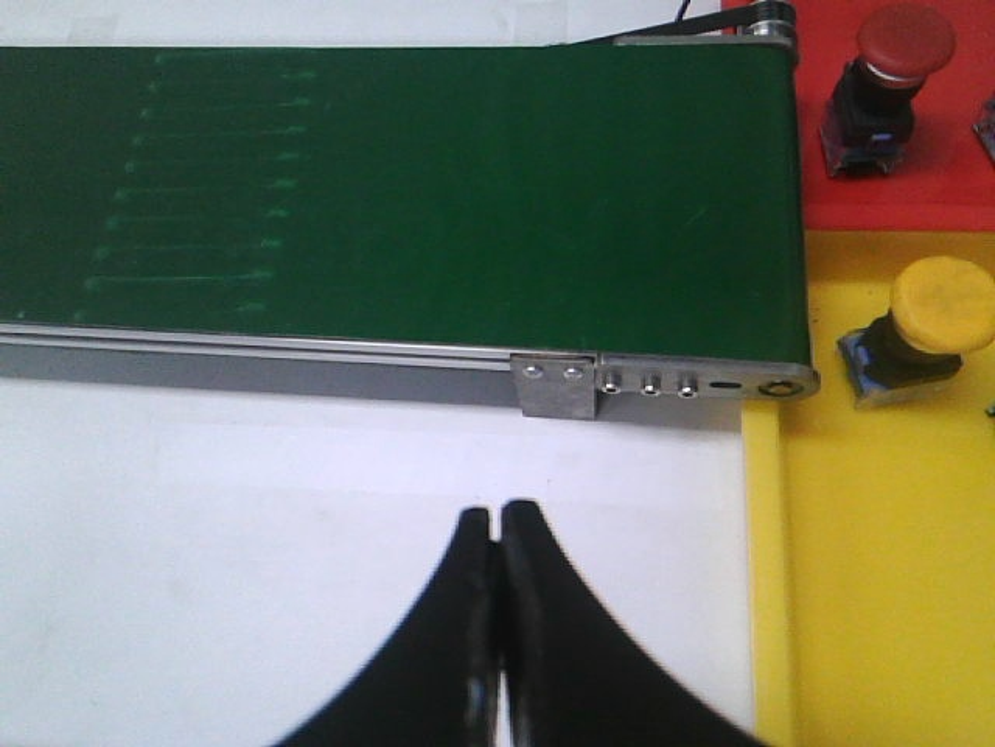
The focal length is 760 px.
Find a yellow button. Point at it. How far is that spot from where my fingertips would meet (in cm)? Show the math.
Where the fingertips would meet: at (512, 566), depth ≈ 11.7 cm
Yellow button: at (941, 294), depth ≈ 27.7 cm
Forward = object depth - fingertip depth = 27.7 - 11.7 = 16.0 cm
Right of the fingertips ≈ 15.8 cm
Down from the fingertips ≈ -5.4 cm
Straight-line distance = sqrt(forward^2 + right^2 + down^2) = sqrt(16.0^2 + 15.8^2 + (-5.4)^2) = 23.1 cm
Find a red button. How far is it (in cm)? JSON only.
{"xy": [907, 39], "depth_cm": 31.9}
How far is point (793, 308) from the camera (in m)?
0.292
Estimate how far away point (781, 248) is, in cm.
30.2
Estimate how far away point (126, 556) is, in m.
0.357
